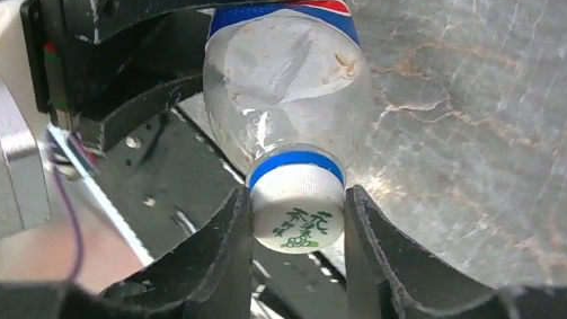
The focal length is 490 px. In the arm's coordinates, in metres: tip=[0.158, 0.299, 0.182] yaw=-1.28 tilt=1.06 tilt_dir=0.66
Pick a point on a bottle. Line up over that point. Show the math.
Bottle: at (286, 76)
Going straight down, the gripper lands at: (301, 195)
Offset right in the image ≈ -0.020 m
Offset up in the image ≈ 0.042 m
Image right, in the arm's axes = (cos(yaw), sin(yaw)) = (cos(-1.28), sin(-1.28)) = (0.287, -0.958)
Image up, in the arm's axes = (-sin(yaw), cos(yaw)) = (0.958, 0.287)
Move = offset right * image right + offset up * image up = -0.020 * (0.287, -0.958) + 0.042 * (0.958, 0.287) = (0.034, 0.031) m
Target = tip + move = (0.158, 0.299) + (0.034, 0.031) = (0.192, 0.330) m
Length of the move = sqrt(0.034^2 + 0.031^2) = 0.046 m
Lined up before the move (within 0.02 m)? 0.046 >= 0.02, so no
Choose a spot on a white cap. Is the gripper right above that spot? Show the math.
White cap: at (297, 192)
Going straight down, the gripper lands at: (301, 195)
Offset right in the image ≈ 0.004 m
Offset up in the image ≈ 0.001 m
Image right, in the arm's axes = (cos(yaw), sin(yaw)) = (cos(-1.28), sin(-1.28)) = (0.287, -0.958)
Image up, in the arm's axes = (-sin(yaw), cos(yaw)) = (0.958, 0.287)
Move = offset right * image right + offset up * image up = 0.004 * (0.287, -0.958) + 0.001 * (0.958, 0.287) = (0.002, -0.004) m
Target = tip + move = (0.158, 0.299) + (0.002, -0.004) = (0.160, 0.295) m
Length of the move = sqrt(0.002^2 + (-0.004)^2) = 0.004 m
Lined up (within 0.02 m)? 0.004 < 0.02, so yes
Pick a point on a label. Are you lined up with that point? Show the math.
Label: at (327, 9)
Going straight down, the gripper lands at: (301, 195)
Offset right in the image ≈ -0.026 m (measured in the arm's xy plane; from this camera angle, the point appears right of the landing spot)
Offset up in the image ≈ 0.080 m
Image right, in the arm's axes = (cos(yaw), sin(yaw)) = (cos(-1.28), sin(-1.28)) = (0.287, -0.958)
Image up, in the arm's axes = (-sin(yaw), cos(yaw)) = (0.958, 0.287)
Move = offset right * image right + offset up * image up = -0.026 * (0.287, -0.958) + 0.080 * (0.958, 0.287) = (0.069, 0.048) m
Target = tip + move = (0.158, 0.299) + (0.069, 0.048) = (0.227, 0.347) m
Length of the move = sqrt(0.069^2 + 0.048^2) = 0.084 m
Lined up (within 0.02 m)? 0.084 >= 0.02, so no
